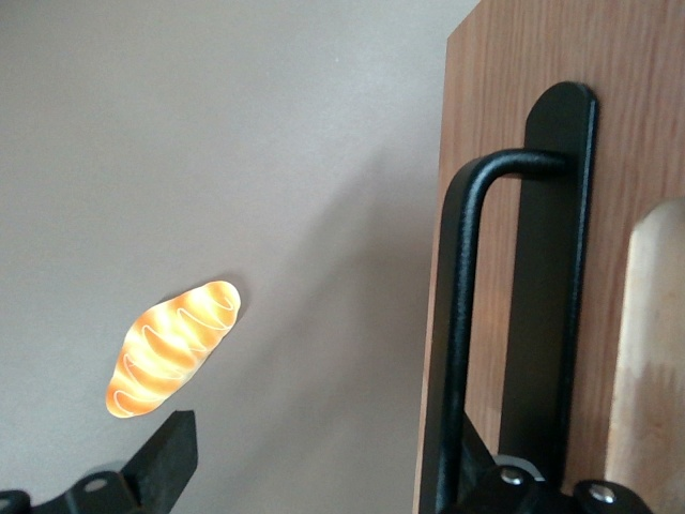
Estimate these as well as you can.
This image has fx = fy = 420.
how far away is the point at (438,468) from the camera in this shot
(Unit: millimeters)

~114 millimetres.

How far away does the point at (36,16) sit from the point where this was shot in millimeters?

~316 millimetres.

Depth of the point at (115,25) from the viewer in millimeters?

~326 millimetres.

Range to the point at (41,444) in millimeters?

~341 millimetres.

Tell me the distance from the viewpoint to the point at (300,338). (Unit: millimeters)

~374 millimetres.

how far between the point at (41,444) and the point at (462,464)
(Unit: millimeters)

~375 millimetres.

